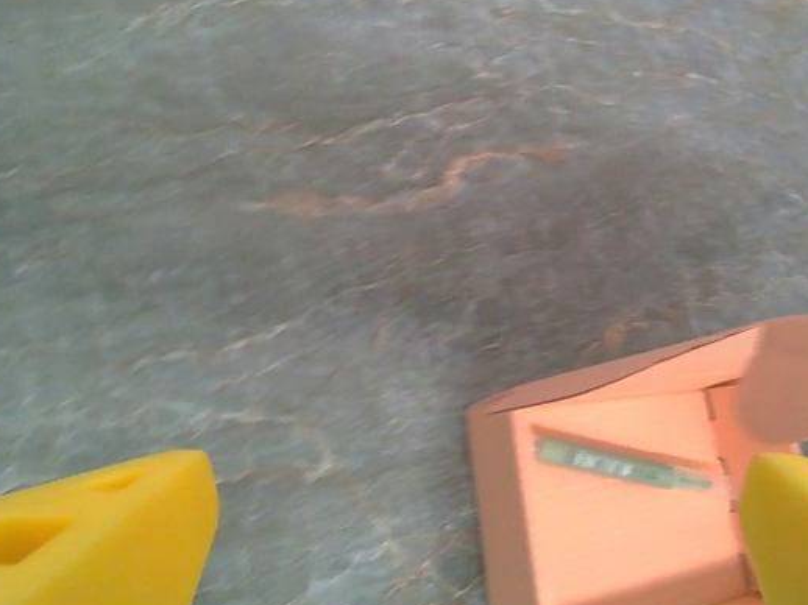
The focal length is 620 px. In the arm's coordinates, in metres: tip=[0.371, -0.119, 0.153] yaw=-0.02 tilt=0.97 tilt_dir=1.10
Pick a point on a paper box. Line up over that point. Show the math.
Paper box: pixel (590, 548)
Going straight down, the gripper lands at: (261, 494)
Error right in the image ≈ 0.140 m
Error up in the image ≈ -0.022 m
Image right, in the arm's axes = (cos(yaw), sin(yaw)) = (cos(-0.02), sin(-0.02)) = (1.000, -0.020)
Image up, in the arm's axes = (-sin(yaw), cos(yaw)) = (0.020, 1.000)
Move = error right * image right + error up * image up = 0.140 * (1.000, -0.020) + (-0.022) * (0.020, 1.000) = (0.140, -0.025) m
Target = tip + move = (0.371, -0.119) + (0.140, -0.025) = (0.511, -0.144) m
Length of the move = sqrt(0.140^2 + (-0.025)^2) = 0.142 m
Lined up already (within 0.02 m)? 0.142 >= 0.02, so no
